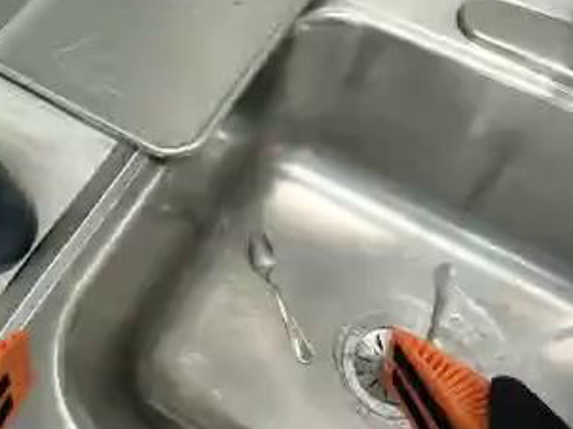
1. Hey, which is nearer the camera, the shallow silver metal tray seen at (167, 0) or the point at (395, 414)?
the shallow silver metal tray seen at (167, 0)
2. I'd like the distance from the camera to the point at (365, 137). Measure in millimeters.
529 mm
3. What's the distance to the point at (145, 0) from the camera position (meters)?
0.401 m
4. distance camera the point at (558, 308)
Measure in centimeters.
56.5 cm
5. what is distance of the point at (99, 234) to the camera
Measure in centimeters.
31.6 cm
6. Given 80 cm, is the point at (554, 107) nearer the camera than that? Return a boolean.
true
